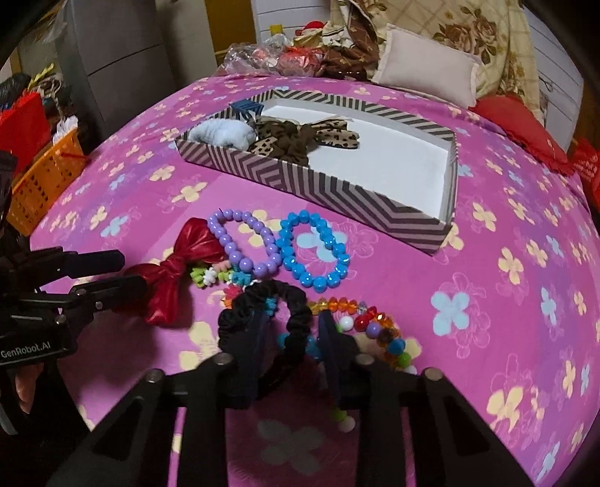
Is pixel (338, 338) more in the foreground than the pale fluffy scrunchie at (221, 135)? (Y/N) Y
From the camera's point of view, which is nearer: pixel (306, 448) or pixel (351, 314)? pixel (306, 448)
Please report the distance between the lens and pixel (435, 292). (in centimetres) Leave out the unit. 14.3
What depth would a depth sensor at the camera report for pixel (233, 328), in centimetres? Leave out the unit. 13.1
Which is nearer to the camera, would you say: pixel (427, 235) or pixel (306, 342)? pixel (306, 342)
